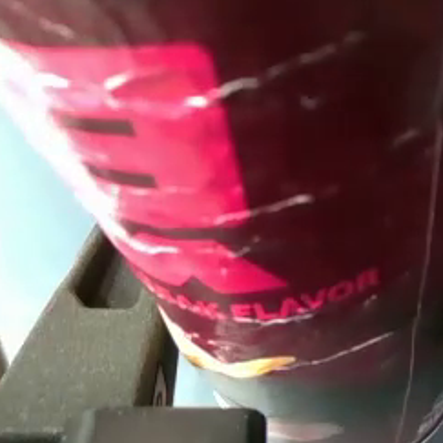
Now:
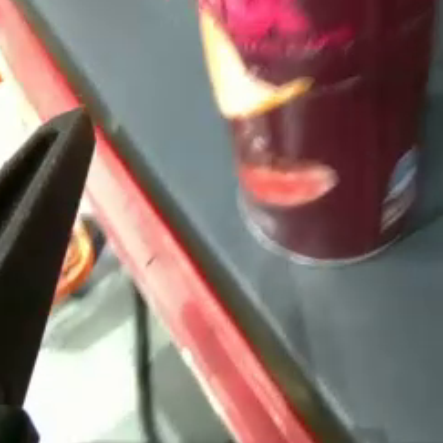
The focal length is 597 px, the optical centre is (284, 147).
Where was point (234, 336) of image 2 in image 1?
out of view
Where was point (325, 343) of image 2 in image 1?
out of view
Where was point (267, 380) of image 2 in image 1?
out of view
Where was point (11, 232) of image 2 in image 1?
on the gripper
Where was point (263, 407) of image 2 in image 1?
out of view
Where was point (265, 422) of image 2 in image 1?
out of view
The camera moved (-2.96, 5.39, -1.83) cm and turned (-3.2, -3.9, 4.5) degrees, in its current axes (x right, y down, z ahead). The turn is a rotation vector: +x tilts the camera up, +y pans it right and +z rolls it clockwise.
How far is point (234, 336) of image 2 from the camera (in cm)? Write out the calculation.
In image 1: out of view, so can't triangulate
Depth: about 20.2 cm
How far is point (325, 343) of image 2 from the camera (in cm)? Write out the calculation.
In image 1: out of view, so can't triangulate
Depth: about 19.5 cm
